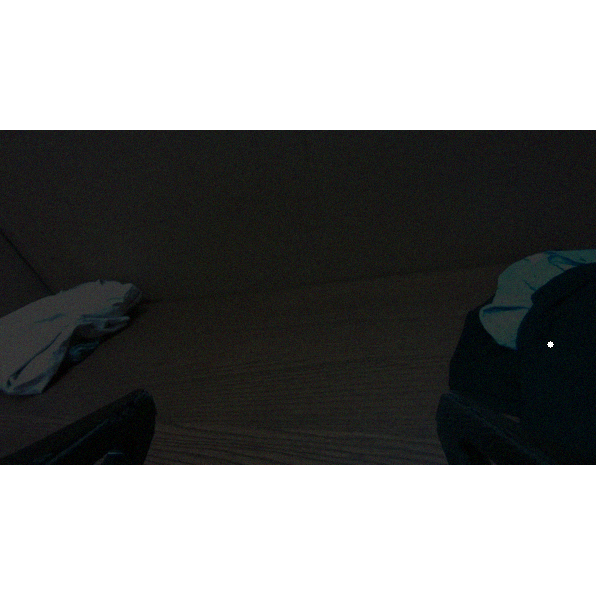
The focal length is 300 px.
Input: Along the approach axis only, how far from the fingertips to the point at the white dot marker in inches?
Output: 7.6
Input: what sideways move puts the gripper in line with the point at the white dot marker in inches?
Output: 10.4 right
